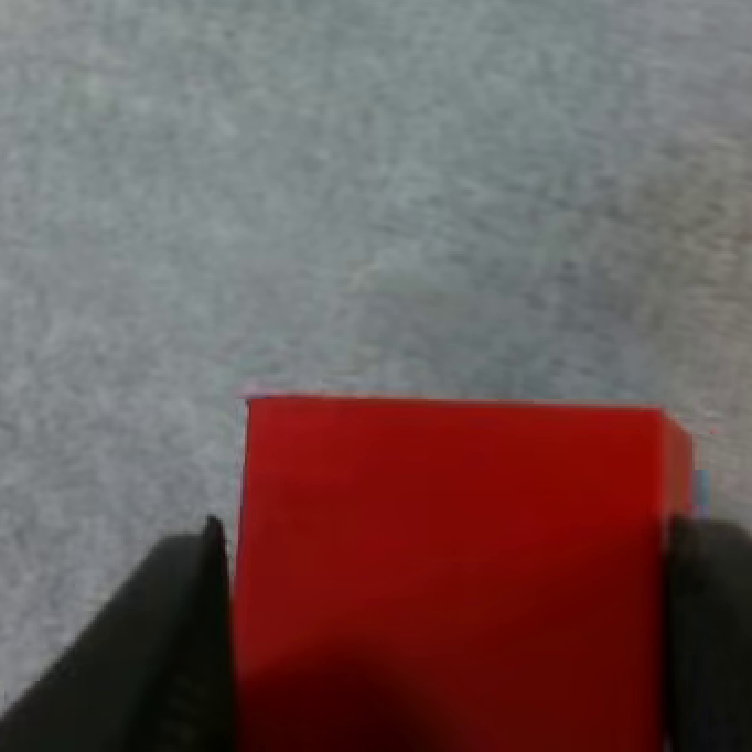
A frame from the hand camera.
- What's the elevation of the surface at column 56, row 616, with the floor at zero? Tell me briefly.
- It's 0.0 centimeters up.
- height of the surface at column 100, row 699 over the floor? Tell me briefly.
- Its height is 16.4 centimeters.
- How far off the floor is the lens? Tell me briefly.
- It's 24.2 centimeters up.
